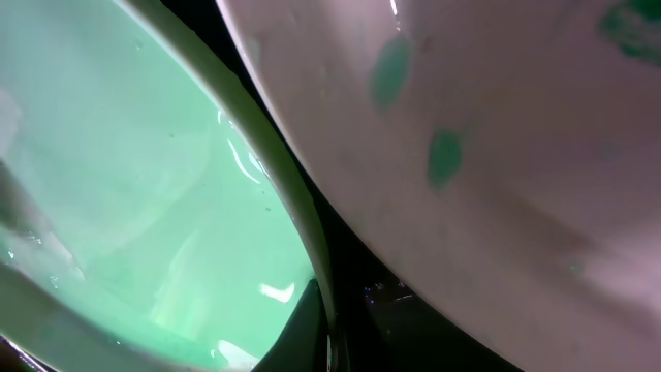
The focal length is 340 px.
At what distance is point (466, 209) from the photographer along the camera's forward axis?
0.083 metres

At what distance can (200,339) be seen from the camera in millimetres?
136

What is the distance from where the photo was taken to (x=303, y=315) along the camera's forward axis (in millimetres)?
71

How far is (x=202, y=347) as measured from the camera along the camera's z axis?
0.139 meters
